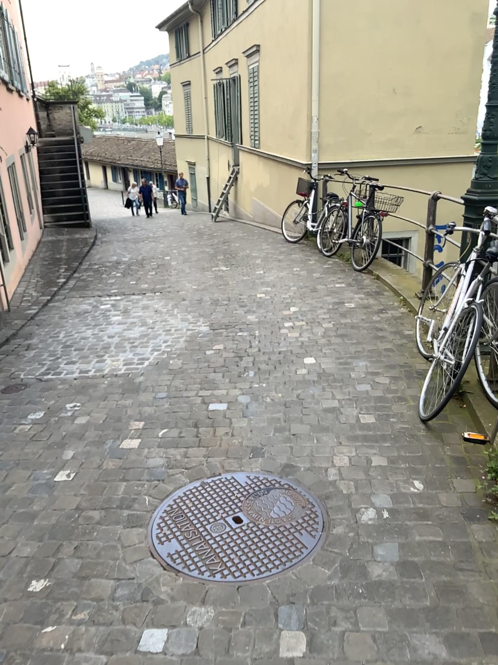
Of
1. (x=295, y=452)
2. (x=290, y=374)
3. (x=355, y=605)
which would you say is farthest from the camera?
(x=290, y=374)

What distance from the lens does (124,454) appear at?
278cm

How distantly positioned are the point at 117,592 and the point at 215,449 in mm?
1000

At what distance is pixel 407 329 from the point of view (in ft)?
14.3

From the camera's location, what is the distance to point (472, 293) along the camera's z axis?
294cm

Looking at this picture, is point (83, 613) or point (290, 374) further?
point (290, 374)

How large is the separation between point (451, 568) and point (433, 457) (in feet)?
2.43

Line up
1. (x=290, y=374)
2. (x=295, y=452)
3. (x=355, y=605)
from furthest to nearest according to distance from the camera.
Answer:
(x=290, y=374) → (x=295, y=452) → (x=355, y=605)

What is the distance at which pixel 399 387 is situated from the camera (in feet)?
11.1

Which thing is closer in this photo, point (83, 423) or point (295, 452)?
point (295, 452)

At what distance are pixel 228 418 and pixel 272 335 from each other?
1.46m

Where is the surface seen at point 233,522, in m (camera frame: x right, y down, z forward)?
(-0.06, 0.79, 2.23)

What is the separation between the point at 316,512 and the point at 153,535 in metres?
0.66

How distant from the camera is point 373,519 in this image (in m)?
2.18

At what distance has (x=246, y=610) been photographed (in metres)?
1.78

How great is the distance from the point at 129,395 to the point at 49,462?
0.84 meters

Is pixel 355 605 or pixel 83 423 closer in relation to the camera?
pixel 355 605

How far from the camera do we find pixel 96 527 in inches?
87.7

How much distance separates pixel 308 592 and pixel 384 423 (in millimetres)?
1274

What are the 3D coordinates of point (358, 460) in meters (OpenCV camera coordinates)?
(0.52, 0.63, 2.61)

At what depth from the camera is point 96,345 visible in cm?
454

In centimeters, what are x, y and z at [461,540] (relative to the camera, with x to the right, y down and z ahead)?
(78, 79, 203)

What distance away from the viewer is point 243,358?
403 cm
